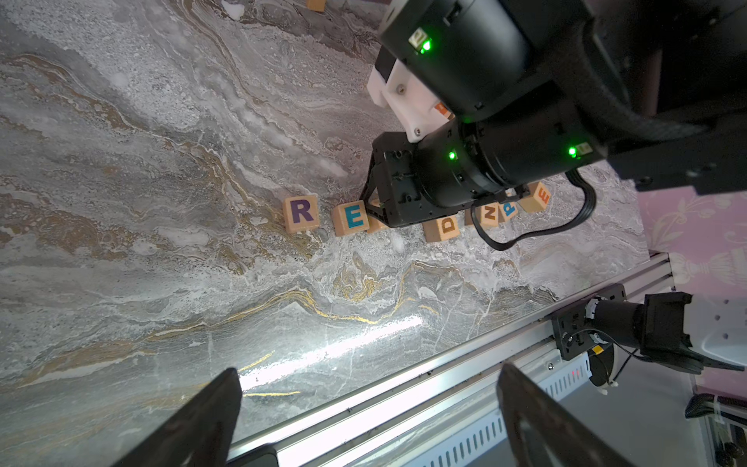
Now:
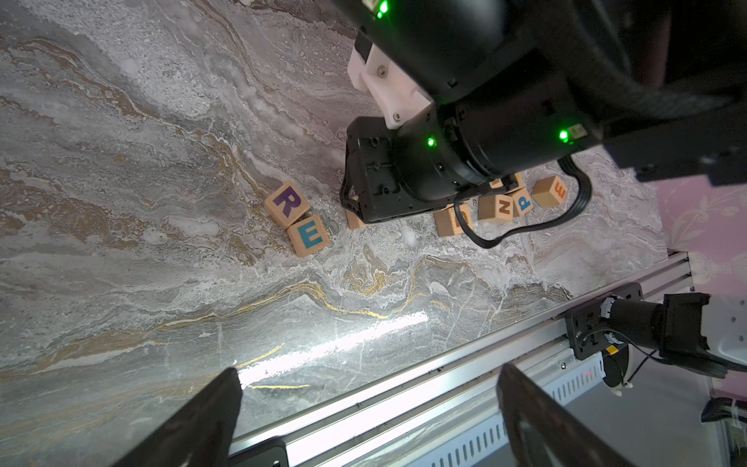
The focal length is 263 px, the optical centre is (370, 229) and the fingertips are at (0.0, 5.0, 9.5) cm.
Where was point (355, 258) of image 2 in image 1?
[345, 265]
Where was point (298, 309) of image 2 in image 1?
[289, 316]
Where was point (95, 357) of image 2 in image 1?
[84, 369]
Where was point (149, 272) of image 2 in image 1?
[139, 283]
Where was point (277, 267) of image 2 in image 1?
[267, 276]
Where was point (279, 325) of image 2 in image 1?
[269, 332]
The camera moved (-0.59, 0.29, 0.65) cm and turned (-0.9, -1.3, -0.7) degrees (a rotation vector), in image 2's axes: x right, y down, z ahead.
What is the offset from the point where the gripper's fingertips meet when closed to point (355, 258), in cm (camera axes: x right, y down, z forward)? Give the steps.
Same point in image 1: (345, 265)
Lens distortion: small
With the camera's turn undone = (345, 265) rotated by (0.9, 1.3, 0.7) degrees = (351, 260)
Parallax in x = 351 − 355 = -4 px, too small to triangulate
Depth by eye ≈ 28.4 cm
Right of the camera ≈ -1.6 cm
Down from the camera ≈ 2.9 cm
From the fingertips = (right, down, depth) − fingertips = (-1.6, 2.9, 28.4) − (0.0, 5.0, 9.5) = (-1.6, -2.1, 18.9) cm
Between the fingers? no
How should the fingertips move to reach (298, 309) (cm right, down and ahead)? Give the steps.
Same point in image 1: (289, 316)
Lens distortion: small
With the camera's turn undone = (289, 316) rotated by (0.9, 1.3, 0.7) degrees = (295, 310)
Parallax in x = 295 − 298 = -3 px, too small to triangulate
Depth by eye ≈ 25.8 cm
Right of the camera ≈ -7.0 cm
Down from the camera ≈ 7.3 cm
From the fingertips = (right, down, depth) − fingertips = (-7.0, 7.3, 25.8) − (0.0, 5.0, 9.5) = (-7.0, 2.3, 16.3) cm
Between the fingers? no
